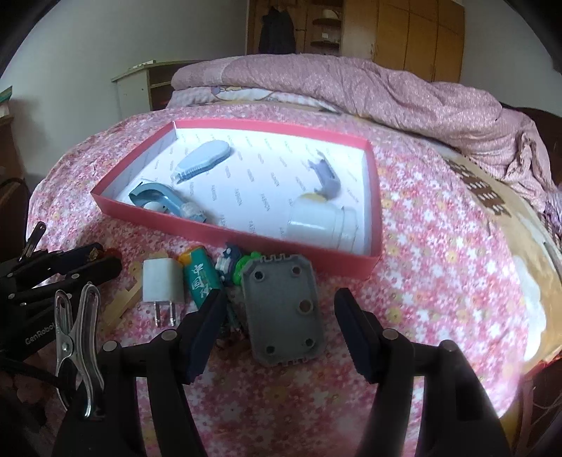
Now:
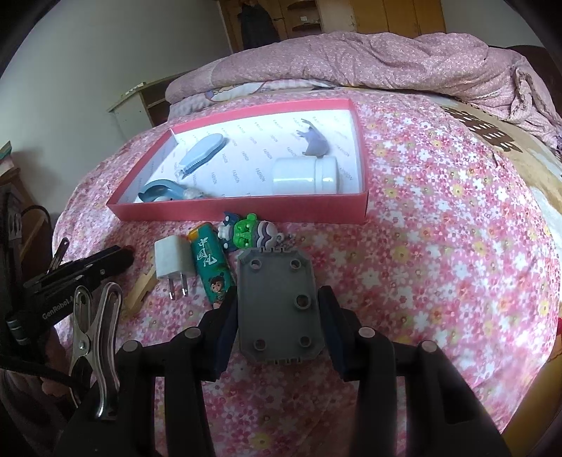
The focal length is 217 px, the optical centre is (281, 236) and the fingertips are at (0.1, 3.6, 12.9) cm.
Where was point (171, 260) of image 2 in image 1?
[162, 286]
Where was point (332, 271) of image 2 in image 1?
[330, 323]
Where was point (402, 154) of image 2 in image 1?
[407, 209]
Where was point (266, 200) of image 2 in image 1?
[273, 242]
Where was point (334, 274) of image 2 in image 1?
[333, 326]
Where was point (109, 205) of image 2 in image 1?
[94, 194]
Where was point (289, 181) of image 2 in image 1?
[304, 228]
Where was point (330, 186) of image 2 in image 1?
[346, 244]
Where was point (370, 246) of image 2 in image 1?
[368, 304]
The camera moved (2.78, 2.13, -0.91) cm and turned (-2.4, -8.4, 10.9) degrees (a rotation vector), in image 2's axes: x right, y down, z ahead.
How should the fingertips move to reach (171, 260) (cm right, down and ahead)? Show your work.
Same point in image 1: (162, 286)
Lens distortion: significant, but it mostly cancels in the depth
Corrected for the turn = (162, 286) rotated by (2.4, 8.4, -10.9) degrees = (211, 291)
Shift in x = 211 - 171 = 40 px
Pixels from centre = 211 - 281 = -70 px
Depth = (focal length * move right - pixels from centre * move ahead) / shift = (217 * 2.78 - (-70) * (-0.91)) / 40 = (603.26 - 63.7) / 40 = 539.56 / 40 = 13.5 cm
Right of the camera: about -7.5 cm
Down from the camera: about 1.6 cm
Offset = (right, down, depth) - fingertips = (-7.5, 1.6, 13.5) - (0.1, 3.6, 12.9) = (-7.6, -2.0, 0.6) cm
Between the fingers? no
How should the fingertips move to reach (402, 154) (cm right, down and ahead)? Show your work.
Same point in image 1: (407, 209)
Lens distortion: too large to triangulate
Depth by eye: about 18.4 cm
Right of the camera: about 12.4 cm
Down from the camera: about -8.4 cm
Offset = (right, down, depth) - fingertips = (12.4, -8.4, 18.4) - (0.1, 3.6, 12.9) = (12.3, -12.0, 5.5) cm
Between the fingers? no
